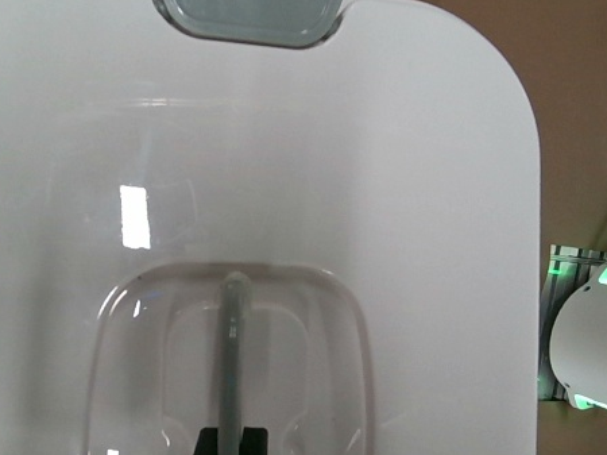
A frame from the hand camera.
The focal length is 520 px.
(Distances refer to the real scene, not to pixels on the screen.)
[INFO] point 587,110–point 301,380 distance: 0.594 m
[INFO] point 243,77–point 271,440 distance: 0.132 m
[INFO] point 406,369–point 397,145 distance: 0.084 m
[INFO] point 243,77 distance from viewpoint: 0.185 m
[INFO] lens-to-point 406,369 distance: 0.199 m
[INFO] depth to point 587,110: 0.648 m
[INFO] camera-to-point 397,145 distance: 0.199 m
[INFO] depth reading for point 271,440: 0.190 m
